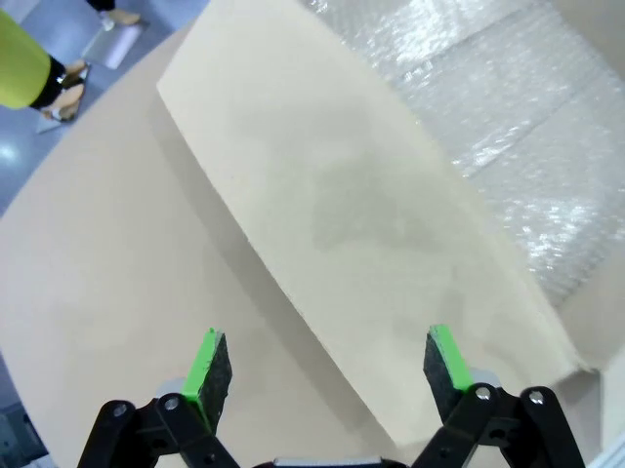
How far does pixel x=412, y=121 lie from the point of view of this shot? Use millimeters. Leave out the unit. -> 164
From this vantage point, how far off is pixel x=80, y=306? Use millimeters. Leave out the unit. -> 297
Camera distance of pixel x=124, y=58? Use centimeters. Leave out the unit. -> 147.7
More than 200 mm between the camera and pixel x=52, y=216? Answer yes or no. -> Yes.
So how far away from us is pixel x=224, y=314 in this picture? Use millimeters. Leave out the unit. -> 274
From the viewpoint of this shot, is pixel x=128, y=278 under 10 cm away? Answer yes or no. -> No.
